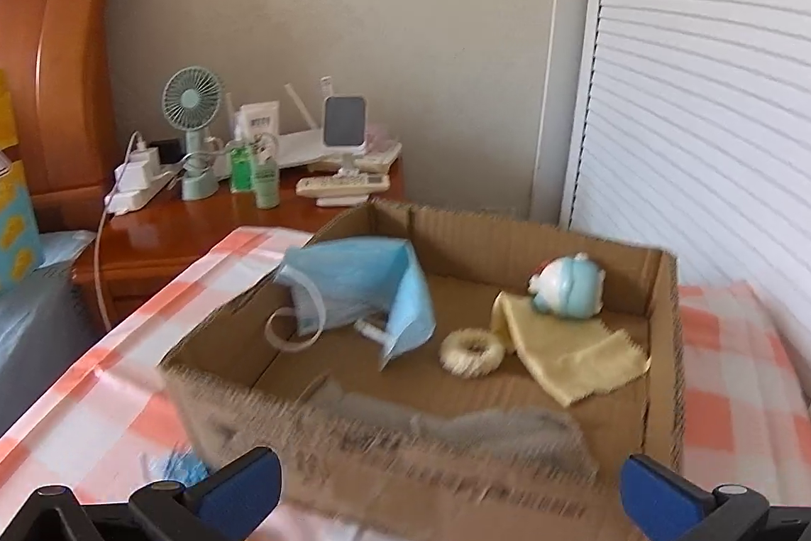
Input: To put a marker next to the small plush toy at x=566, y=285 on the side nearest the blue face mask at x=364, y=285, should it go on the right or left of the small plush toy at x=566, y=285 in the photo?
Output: left
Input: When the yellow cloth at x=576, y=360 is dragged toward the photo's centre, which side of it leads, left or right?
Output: left
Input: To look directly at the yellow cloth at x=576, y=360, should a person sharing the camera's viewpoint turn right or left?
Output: right
